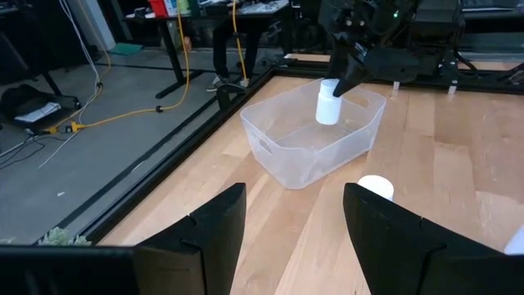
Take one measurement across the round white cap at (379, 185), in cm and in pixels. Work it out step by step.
Physical size ≈ 3.2 cm
Opposite edges: (364, 177), (393, 192)
Apparent size = √((393 - 364)² + (192 - 177)²) = 33 px
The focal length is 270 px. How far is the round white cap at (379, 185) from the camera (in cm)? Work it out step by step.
Distance = focal length × physical size / apparent size = 270 × 3.2 / 33 = 26.2 cm
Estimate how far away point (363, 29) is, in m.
0.356
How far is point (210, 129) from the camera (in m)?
0.522
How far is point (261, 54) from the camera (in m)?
3.180
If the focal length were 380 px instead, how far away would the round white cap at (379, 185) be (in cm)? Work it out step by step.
Distance = focal length × physical size / apparent size = 380 × 3.2 / 33 = 36.8 cm
